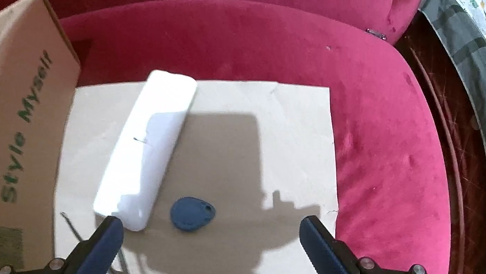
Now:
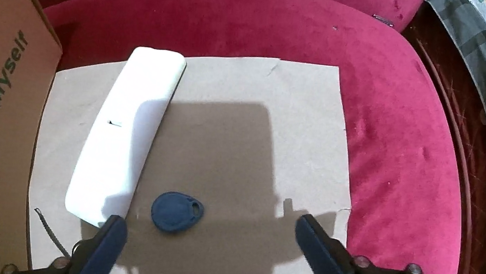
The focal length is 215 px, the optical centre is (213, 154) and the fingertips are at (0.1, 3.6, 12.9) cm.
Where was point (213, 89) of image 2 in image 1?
[221, 111]
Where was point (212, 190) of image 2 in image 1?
[222, 195]
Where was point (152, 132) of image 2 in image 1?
[169, 147]
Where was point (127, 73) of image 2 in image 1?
[145, 94]
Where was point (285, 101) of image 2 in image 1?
[282, 121]
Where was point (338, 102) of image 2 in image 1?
[329, 119]
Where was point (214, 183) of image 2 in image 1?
[224, 189]
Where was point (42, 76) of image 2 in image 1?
[64, 92]
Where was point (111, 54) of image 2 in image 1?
[126, 73]
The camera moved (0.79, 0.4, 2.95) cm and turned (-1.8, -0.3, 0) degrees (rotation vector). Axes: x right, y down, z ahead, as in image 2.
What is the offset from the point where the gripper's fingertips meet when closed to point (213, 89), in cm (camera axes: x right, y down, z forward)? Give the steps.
In image 1: (221, 111)
Lens distortion: too large to triangulate
Depth ≈ 15.3 cm
Right of the camera ≈ 0.0 cm
Down from the camera ≈ -4.8 cm
Offset = (right, down, depth) − fingertips = (0.0, -4.8, 15.3) − (0.1, 3.6, 12.9) = (-0.1, -8.4, 2.4) cm
Would the fingertips close on that exact spot? no
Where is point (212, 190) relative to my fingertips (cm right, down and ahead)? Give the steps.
In image 1: (222, 195)
Lens distortion: small
Without the rotation = (222, 195) rotated by (1.8, 0.3, 0) degrees = (223, 188)
Shift in x = 223 − 212 = 11 px
Pixels from centre = 223 − 213 = 10 px
Depth = (focal length × move right − pixels from centre × move ahead) / shift = (215 × 0.79 − 10 × 2.95) / 11 = (169.85 − 29.5) / 11 = 140.35 / 11 = 12.8 cm
Right of the camera = (x − centre x) × depth / focal length = (212 − 213) × 12.8 / 215 = -0.1 cm
Down from the camera = (y − centre y) × depth / focal length = (190 − 154) × 12.8 / 215 = 2.1 cm
Offset = (right, down, depth) − fingertips = (-0.1, 2.1, 12.8) − (0.1, 3.6, 12.9) = (-0.2, -1.5, -0.1) cm
Would the fingertips close on that exact spot? maybe
